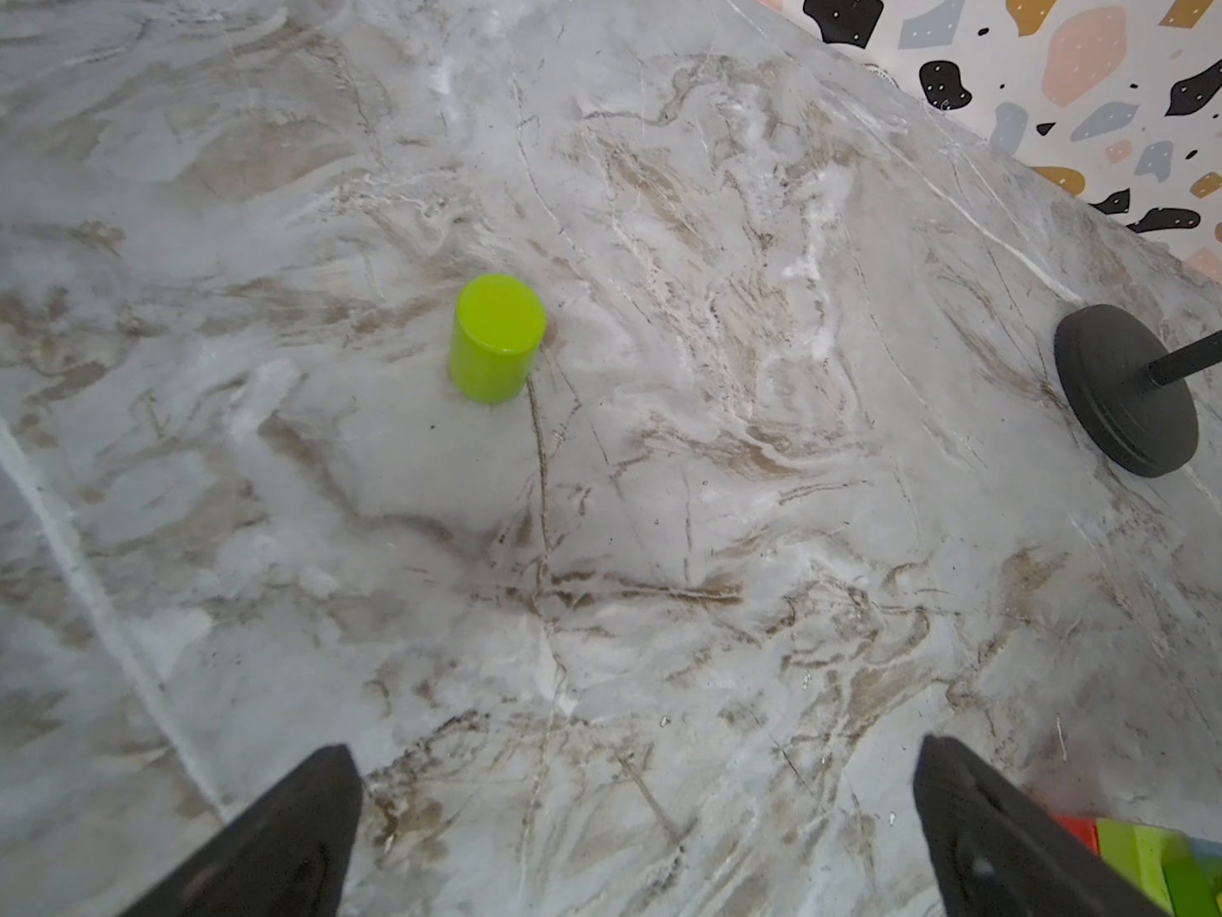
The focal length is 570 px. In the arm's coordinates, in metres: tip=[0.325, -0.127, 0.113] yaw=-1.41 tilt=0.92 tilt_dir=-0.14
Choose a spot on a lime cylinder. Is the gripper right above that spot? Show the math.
Lime cylinder: at (498, 330)
Spot straight below the gripper: (517, 754)
Gap right in the image: about -0.024 m
Gap up in the image: about 0.120 m
Image right, in the arm's axes = (cos(yaw), sin(yaw)) = (cos(-1.41), sin(-1.41)) = (0.160, -0.987)
Image up, in the arm's axes = (-sin(yaw), cos(yaw)) = (0.987, 0.160)
Move = gap right * image right + gap up * image up = -0.024 * (0.160, -0.987) + 0.120 * (0.987, 0.160) = (0.115, 0.043) m
New position = tip + move = (0.325, -0.127) + (0.115, 0.043) = (0.440, -0.084) m
Distance to move = sqrt(0.115^2 + 0.043^2) = 0.123 m
Lined up (within 0.02 m)? 0.123 >= 0.02, so no
